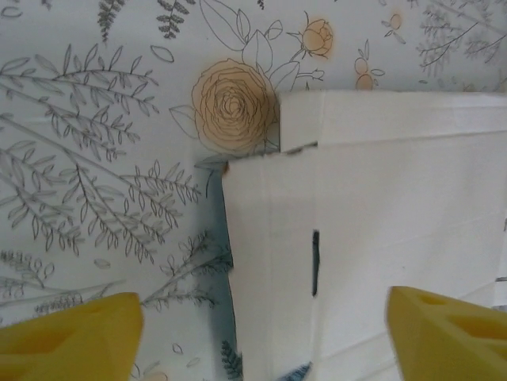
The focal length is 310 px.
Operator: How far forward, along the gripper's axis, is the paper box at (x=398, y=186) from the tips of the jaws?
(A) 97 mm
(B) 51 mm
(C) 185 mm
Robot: A
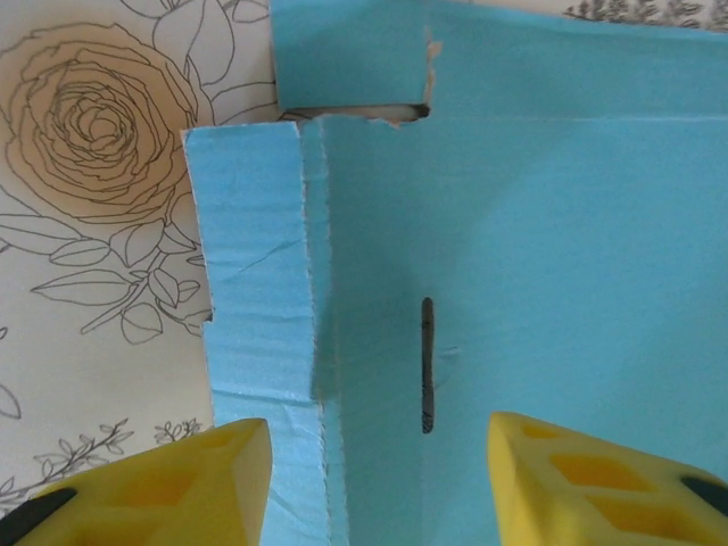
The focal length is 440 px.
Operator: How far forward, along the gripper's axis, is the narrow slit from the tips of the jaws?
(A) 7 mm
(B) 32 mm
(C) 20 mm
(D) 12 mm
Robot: B
